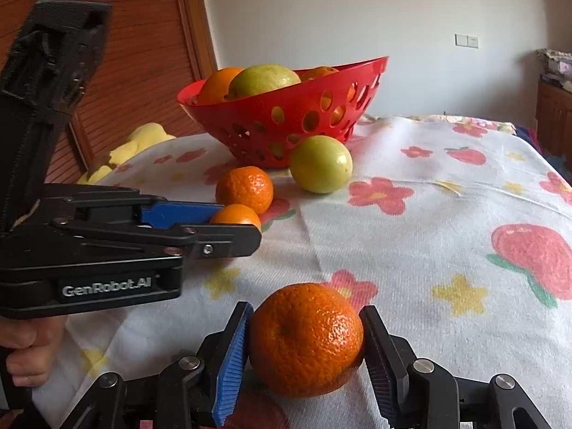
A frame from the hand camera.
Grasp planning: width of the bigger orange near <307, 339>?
1.6 in.
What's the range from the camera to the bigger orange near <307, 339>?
3.6 in.
